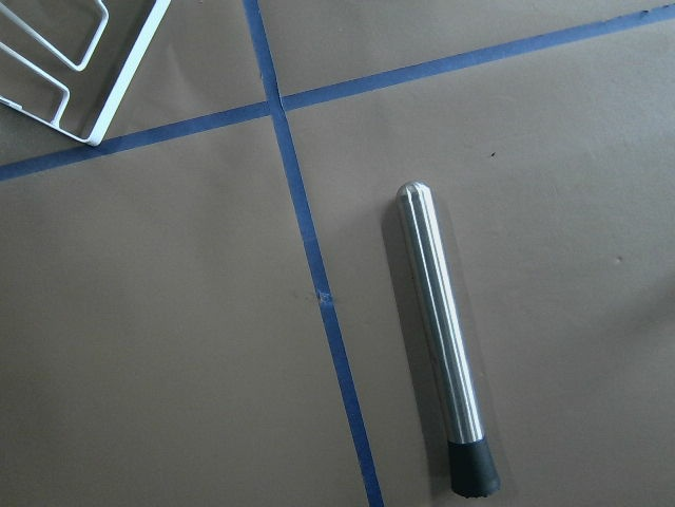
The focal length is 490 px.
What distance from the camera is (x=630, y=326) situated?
0.341m

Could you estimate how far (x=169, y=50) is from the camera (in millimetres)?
326

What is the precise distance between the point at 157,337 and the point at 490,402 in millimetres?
231

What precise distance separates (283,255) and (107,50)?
0.583ft

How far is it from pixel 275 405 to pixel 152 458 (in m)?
0.090

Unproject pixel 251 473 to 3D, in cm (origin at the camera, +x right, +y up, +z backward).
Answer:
(-5.9, -14.7, -33.3)

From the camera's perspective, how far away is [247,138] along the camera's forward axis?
1.079 ft

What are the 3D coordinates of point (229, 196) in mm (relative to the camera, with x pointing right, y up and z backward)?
(-73, 40, -329)

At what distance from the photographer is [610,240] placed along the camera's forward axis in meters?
0.339

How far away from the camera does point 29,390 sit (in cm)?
32.7

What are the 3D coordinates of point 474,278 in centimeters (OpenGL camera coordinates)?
(9.3, -1.5, -33.6)

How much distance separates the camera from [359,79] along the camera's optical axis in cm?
33.1

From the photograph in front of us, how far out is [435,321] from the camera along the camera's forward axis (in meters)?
0.321

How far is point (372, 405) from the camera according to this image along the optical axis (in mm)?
335

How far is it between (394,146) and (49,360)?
0.273 metres

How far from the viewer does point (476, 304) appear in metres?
0.337

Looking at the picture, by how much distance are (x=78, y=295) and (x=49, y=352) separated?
4.3 centimetres

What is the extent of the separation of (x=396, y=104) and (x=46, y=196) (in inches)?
9.48
